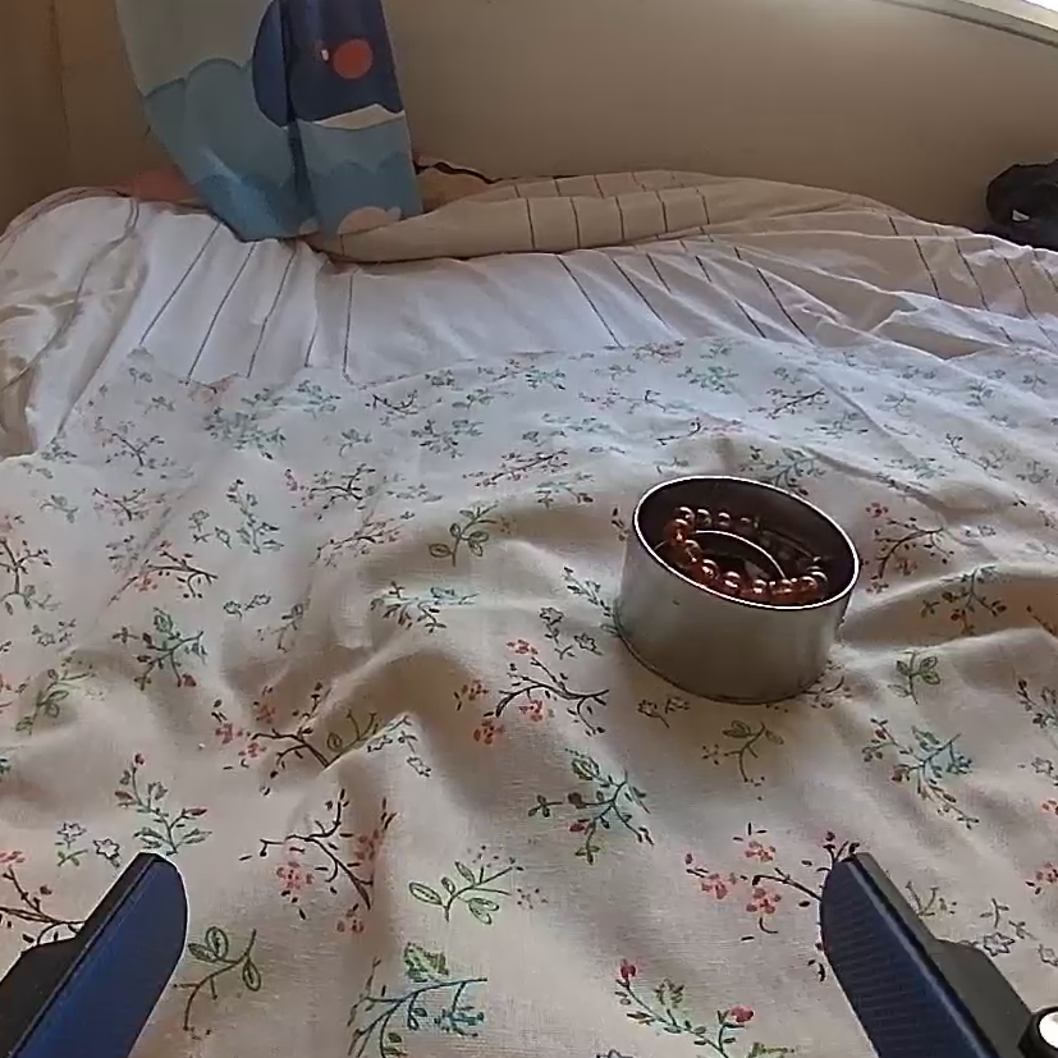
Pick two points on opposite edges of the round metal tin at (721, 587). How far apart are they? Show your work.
True span ≈ 9.1 cm
Edges: (623, 566), (845, 614)
Span in pixels = sqrt((845 - 623)^2 + (614 - 566)^2) = 227 px
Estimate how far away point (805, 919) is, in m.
0.215
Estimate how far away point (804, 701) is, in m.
0.305
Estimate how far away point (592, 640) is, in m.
0.327
